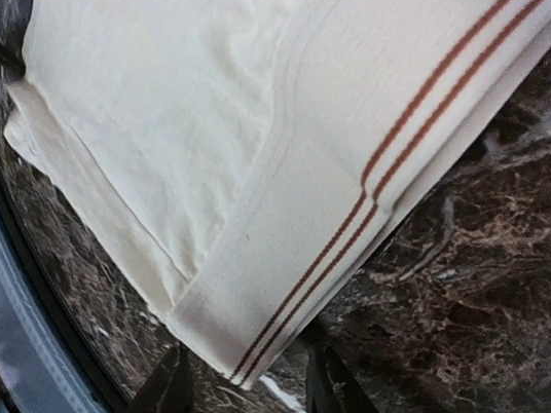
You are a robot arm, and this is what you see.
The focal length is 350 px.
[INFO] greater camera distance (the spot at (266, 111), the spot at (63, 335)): The spot at (63, 335).
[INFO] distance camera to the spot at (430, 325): 9 cm.
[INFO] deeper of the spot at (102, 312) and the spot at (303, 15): The spot at (102, 312).
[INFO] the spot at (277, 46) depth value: 9 cm.
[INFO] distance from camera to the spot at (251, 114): 10 cm.
